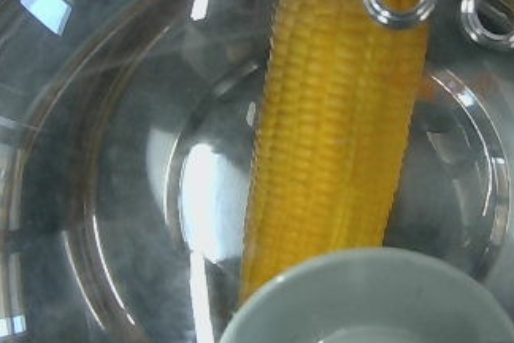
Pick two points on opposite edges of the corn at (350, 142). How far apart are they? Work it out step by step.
True size ≈ 4.8 cm
Opposite edges: (259, 129), (404, 150)
Size in pixels = sqrt((404 - 259)^2 + (150 - 129)^2) = 147 px
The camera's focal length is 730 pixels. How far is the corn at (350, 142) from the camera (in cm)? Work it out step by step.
Depth = focal length * true size / size in pixels = 730 * 4.8 / 147 = 23.8 cm
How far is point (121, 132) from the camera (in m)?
0.249
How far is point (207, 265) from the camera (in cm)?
27.4
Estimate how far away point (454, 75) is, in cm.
27.9
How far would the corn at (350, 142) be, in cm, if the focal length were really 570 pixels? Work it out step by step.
Depth = focal length * true size / size in pixels = 570 * 4.8 / 147 = 18.6 cm
